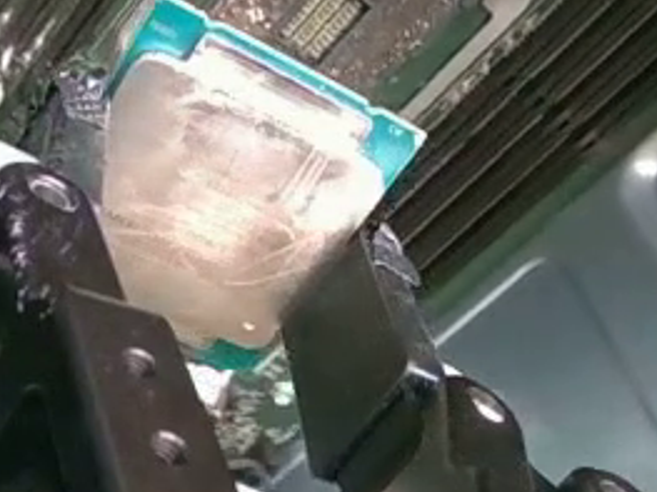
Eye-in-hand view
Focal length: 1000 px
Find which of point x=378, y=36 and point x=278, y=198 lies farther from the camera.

point x=378, y=36

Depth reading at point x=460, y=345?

about 29 centimetres

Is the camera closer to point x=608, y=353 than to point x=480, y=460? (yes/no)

no

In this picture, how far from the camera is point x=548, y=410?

about 26 centimetres

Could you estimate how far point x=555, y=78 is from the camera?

about 26 centimetres

